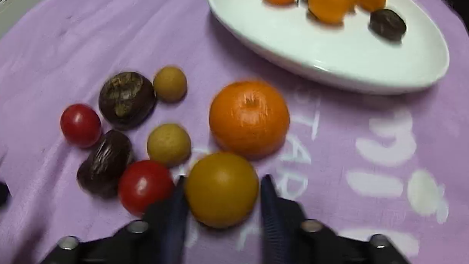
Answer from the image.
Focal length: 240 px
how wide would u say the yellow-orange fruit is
I'd put it at 35 mm.
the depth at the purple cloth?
105 mm or so.
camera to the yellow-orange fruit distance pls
Depth: 100 mm.
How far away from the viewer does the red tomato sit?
Depth: 106 mm.
